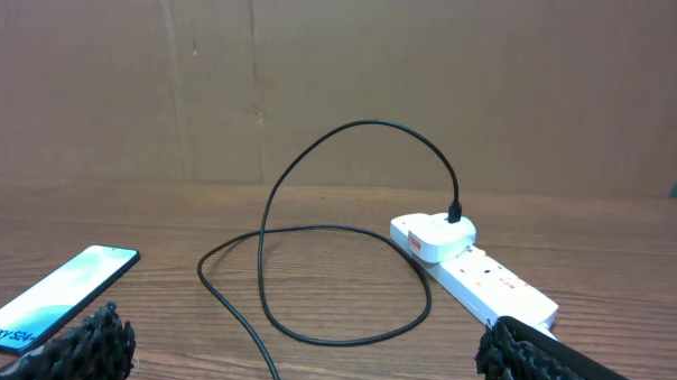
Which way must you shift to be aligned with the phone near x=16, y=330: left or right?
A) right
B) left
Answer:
B
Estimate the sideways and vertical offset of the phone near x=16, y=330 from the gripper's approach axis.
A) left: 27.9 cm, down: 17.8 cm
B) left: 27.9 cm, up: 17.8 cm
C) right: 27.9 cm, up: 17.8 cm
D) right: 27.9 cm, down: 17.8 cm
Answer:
A
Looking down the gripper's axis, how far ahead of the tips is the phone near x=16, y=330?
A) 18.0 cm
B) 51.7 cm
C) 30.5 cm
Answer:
A
